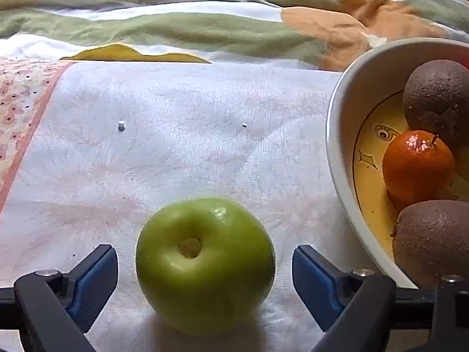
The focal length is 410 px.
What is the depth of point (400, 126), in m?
0.219
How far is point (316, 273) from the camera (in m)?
0.110
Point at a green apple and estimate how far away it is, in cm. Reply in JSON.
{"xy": [205, 264], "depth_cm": 13.4}
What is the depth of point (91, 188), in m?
0.210
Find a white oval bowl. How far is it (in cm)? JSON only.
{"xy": [342, 153], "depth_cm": 17.5}
